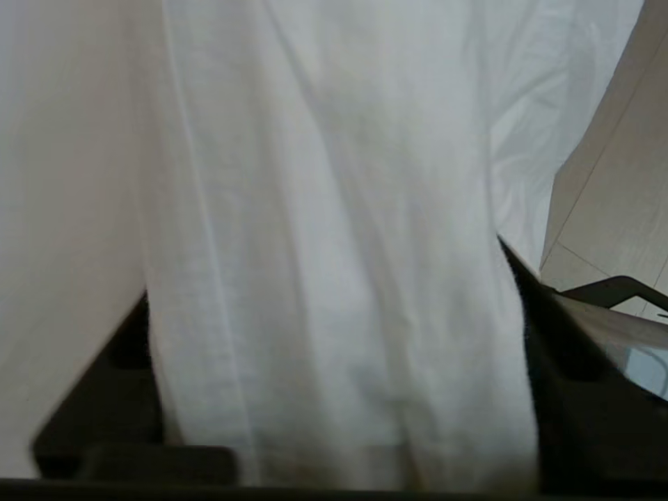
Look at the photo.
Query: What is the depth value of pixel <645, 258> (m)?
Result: 0.980 m, roughly.
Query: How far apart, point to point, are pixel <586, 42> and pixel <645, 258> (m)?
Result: approx 0.904 m
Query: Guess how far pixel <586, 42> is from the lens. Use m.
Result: Roughly 0.243 m.
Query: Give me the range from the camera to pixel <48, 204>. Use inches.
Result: I'd estimate 5.5 in.
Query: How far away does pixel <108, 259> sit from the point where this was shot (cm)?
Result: 14.1 cm from the camera.
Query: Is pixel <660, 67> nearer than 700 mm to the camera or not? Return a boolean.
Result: false
